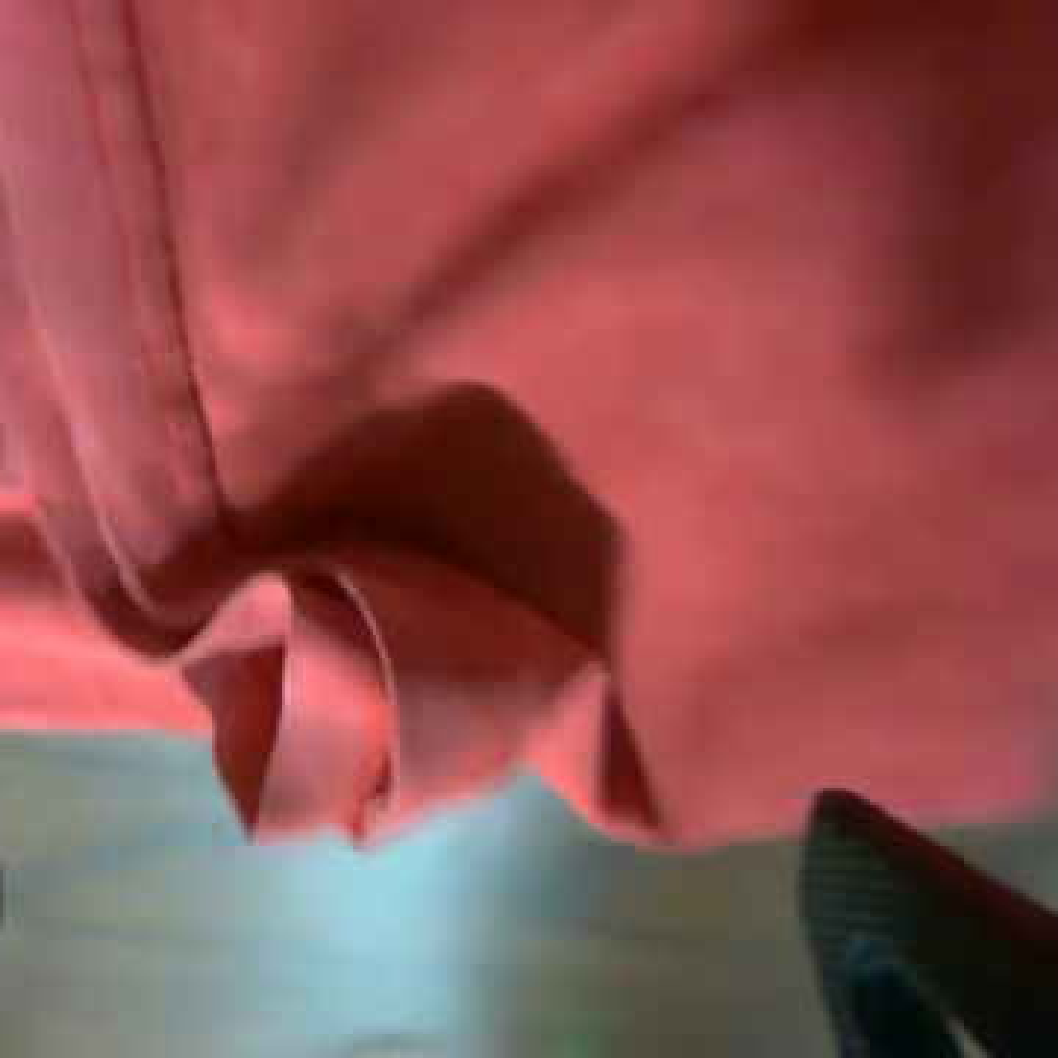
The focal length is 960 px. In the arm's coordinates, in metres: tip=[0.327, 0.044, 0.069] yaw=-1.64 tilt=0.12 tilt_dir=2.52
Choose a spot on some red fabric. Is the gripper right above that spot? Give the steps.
Red fabric: pixel (430, 392)
Going straight down, the gripper lands at: (412, 617)
Gap right in the picture: about 0.002 m
Gap up in the picture: about 0.021 m
Picture right, in the arm's axes = (cos(yaw), sin(yaw)) = (cos(-1.64), sin(-1.64)) = (-0.069, -0.998)
Picture up, in the arm's axes = (-sin(yaw), cos(yaw)) = (0.998, -0.069)
Move = gap right * picture right + gap up * picture up = 0.002 * (-0.069, -0.998) + 0.021 * (0.998, -0.069) = (0.021, -0.003) m
Target = tip + move = (0.327, 0.044) + (0.021, -0.003) = (0.348, 0.041) m
Length of the move = sqrt(0.021^2 + (-0.003)^2) = 0.021 m
Lined up (within 0.02 m)? 0.021 >= 0.02, so no
